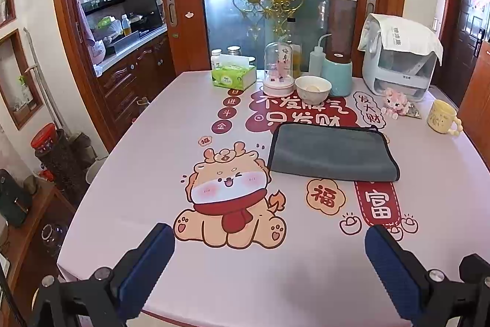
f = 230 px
> Cutting the print down the middle and keeping only the left piece, would you still have most of the yellow mug?
No.
> If you cut the picture in two and binned the half with the pink plush toy, which half, left or right, did you bin?
Right.
> Rotating the image by a full turn, which half holds the yellow mug, right or left?
Right.
